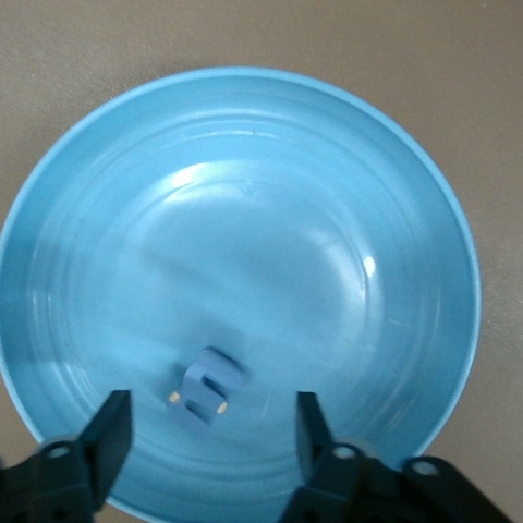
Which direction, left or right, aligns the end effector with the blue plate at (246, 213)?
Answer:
Confirmed: right.
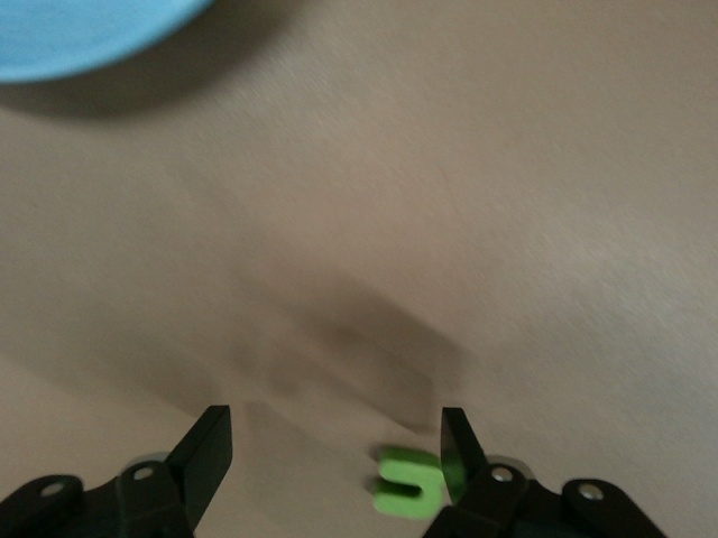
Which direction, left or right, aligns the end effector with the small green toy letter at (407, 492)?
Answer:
Confirmed: right.
